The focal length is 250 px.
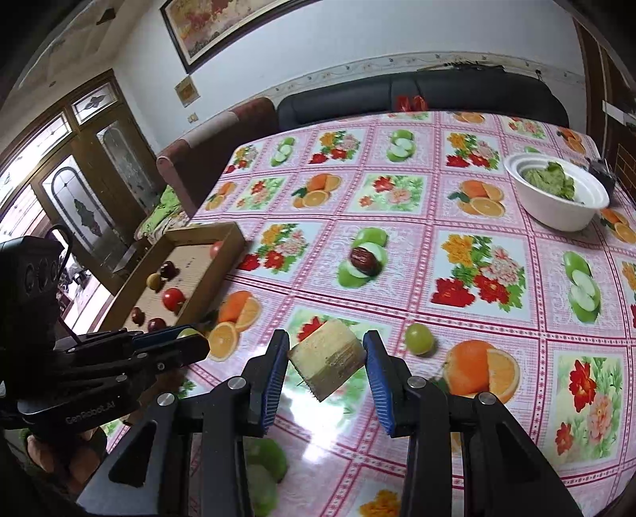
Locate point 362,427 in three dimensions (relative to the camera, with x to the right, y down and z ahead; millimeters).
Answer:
(27, 110, 149)

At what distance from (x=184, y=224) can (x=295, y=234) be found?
1.576 metres

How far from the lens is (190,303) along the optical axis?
0.249 meters

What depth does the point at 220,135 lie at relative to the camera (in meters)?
1.247

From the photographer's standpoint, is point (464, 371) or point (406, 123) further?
point (406, 123)

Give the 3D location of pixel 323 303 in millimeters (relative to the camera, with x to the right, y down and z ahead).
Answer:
(-1, 28, 236)

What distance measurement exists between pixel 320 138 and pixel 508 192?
363 millimetres

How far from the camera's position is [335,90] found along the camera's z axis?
1199mm

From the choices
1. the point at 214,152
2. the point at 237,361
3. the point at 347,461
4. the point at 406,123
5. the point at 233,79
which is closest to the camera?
the point at 347,461

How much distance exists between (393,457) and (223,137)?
1.660 metres

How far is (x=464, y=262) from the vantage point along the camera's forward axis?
0.694 ft

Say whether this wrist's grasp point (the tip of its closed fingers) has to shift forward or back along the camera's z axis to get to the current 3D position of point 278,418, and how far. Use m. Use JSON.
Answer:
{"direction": "forward", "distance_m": 0.041}

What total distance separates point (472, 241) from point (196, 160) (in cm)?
144.4

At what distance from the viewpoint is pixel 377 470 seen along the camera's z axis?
12.3cm

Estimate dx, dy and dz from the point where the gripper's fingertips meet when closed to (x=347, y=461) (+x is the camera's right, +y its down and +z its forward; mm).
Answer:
(15, 94, 4)

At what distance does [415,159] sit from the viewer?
13.52 inches

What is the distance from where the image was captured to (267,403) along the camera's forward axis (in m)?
0.074

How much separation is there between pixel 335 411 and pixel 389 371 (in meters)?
0.101

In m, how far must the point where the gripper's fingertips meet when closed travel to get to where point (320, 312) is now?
0.101

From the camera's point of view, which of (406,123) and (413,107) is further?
(413,107)

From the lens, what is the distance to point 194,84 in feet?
5.152

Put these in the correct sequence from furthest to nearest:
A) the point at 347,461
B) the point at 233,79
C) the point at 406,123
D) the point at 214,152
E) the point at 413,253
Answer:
the point at 233,79, the point at 214,152, the point at 406,123, the point at 413,253, the point at 347,461

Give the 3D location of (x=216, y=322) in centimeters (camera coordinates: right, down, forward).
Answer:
(-12.5, 5.7, 26.1)

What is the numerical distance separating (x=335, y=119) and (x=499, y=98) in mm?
998

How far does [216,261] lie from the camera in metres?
0.290

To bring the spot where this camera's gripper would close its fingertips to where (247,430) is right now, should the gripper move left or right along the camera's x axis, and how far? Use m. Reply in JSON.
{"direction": "left", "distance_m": 0.026}
